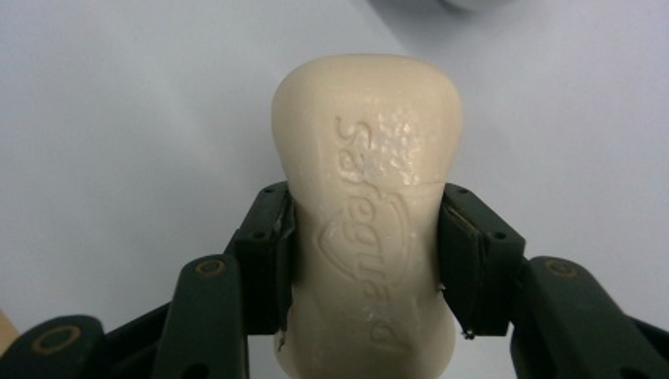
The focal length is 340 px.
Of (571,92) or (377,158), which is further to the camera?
(571,92)

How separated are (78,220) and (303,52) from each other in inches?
5.61

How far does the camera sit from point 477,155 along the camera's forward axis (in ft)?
0.630

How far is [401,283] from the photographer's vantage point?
0.252ft

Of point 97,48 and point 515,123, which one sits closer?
point 97,48

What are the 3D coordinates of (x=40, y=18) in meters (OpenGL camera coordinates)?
(-0.146, 0.085, -0.169)

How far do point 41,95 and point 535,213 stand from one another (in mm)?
268

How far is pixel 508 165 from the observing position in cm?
19.4

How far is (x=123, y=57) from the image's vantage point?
17.3 cm

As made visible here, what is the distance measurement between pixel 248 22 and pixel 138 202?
10.9cm

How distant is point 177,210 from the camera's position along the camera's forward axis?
0.572 ft

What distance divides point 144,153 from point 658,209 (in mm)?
293

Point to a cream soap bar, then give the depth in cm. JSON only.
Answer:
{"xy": [366, 213], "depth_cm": 7.5}

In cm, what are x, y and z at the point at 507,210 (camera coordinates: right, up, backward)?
(9.8, -1.2, -19.3)

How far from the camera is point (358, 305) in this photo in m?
0.077

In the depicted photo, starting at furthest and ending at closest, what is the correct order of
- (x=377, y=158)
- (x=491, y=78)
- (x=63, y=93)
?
1. (x=491, y=78)
2. (x=63, y=93)
3. (x=377, y=158)

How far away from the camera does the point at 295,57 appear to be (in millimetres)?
183

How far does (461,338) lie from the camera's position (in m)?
0.189
